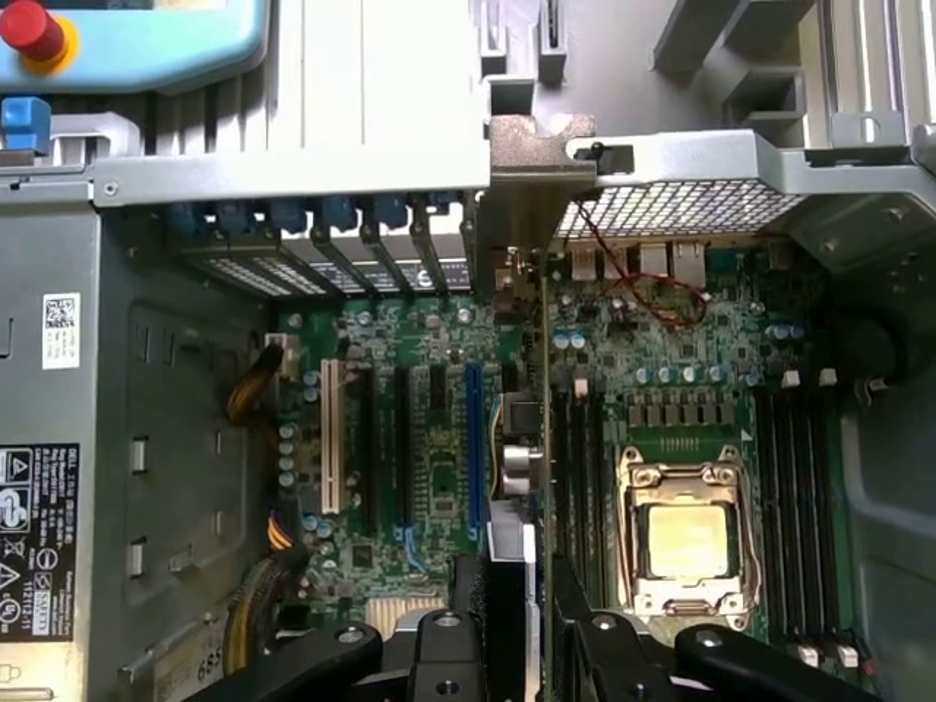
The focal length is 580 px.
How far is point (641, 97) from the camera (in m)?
0.360
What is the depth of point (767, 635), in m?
0.316
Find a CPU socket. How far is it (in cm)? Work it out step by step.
Position in the image: (691, 563)
Opposite edges: (688, 466), (690, 617)
Apparent size = √((690 - 688)² + (617 - 466)²) = 151 px
Actual size ≈ 8.3 cm
Depth = focal length × actual size / apparent size = 580 × 8.3 / 151 = 31.9 cm
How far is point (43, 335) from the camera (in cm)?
19.4
